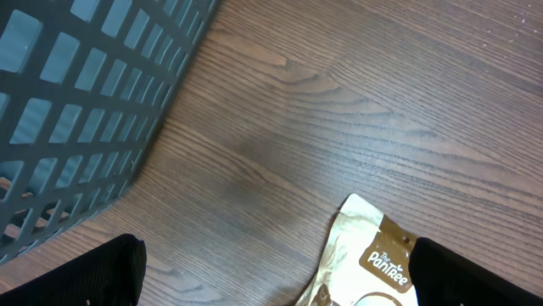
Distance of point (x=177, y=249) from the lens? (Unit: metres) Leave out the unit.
0.335
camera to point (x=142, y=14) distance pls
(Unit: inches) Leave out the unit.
7.5
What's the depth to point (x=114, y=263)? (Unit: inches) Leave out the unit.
3.2
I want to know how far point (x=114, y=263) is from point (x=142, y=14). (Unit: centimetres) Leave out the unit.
17.6
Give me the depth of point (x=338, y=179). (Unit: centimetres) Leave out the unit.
31.5
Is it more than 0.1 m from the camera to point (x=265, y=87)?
Yes.
